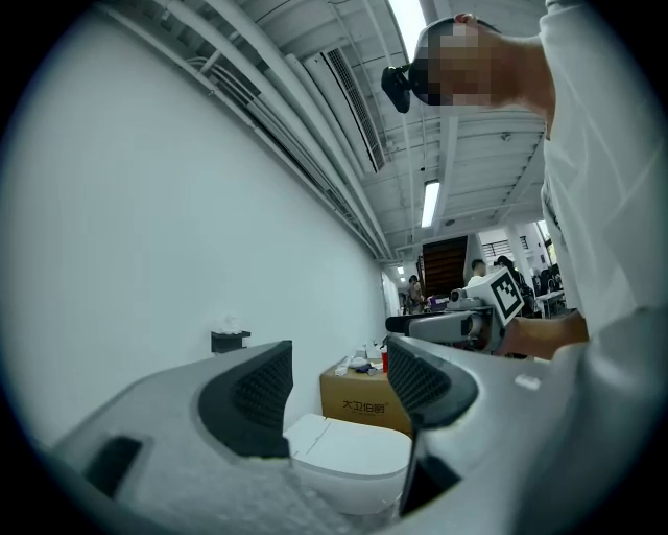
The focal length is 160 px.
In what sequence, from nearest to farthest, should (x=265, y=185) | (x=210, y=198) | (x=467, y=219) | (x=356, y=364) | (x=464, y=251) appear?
(x=210, y=198)
(x=265, y=185)
(x=356, y=364)
(x=467, y=219)
(x=464, y=251)

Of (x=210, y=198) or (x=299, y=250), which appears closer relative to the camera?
(x=210, y=198)

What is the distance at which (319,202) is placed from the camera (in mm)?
2090

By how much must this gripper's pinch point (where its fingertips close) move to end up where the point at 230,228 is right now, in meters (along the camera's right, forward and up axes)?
(-0.678, 0.755, 0.291)

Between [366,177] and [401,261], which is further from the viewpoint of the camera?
[401,261]

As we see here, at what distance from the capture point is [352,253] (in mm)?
2945

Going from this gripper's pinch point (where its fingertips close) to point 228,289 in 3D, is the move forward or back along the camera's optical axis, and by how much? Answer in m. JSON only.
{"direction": "forward", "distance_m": 0.689}

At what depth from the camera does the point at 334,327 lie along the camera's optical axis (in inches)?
72.51

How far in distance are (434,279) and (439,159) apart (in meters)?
3.933

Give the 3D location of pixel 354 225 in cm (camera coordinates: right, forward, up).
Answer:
(32.5, 288.7, 76.8)

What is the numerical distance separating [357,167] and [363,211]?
88.9 cm

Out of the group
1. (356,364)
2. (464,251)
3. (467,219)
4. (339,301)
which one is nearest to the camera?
(356,364)

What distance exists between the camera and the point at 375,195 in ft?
8.449

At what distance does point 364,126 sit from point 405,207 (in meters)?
1.988

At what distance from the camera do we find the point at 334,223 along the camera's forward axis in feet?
8.001

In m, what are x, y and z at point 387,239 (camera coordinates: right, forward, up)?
(1.357, 4.074, 0.705)

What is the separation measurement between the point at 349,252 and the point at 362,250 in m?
0.960

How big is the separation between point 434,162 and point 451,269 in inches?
147.45

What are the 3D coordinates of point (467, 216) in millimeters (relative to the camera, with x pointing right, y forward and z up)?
(3135, 3078, 1190)

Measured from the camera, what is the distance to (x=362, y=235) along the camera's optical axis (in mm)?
3244

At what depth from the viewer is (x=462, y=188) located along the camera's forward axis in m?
2.220

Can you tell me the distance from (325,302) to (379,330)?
281.2 centimetres

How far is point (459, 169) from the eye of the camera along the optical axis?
1860mm

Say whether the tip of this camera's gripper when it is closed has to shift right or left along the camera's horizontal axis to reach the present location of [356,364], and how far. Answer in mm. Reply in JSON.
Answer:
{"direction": "right", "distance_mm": 195}

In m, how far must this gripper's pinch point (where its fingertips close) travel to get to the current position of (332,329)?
1.806

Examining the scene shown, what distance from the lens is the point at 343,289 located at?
2296 mm
